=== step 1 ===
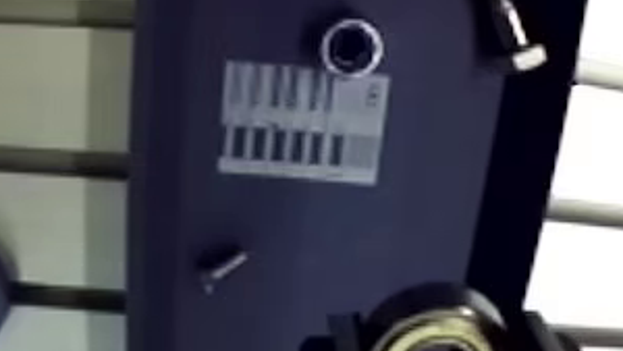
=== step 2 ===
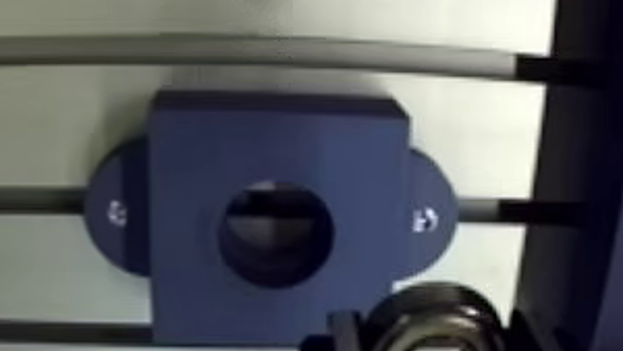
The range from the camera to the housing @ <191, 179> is 8.9in.
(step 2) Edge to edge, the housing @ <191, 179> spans 3.1in.
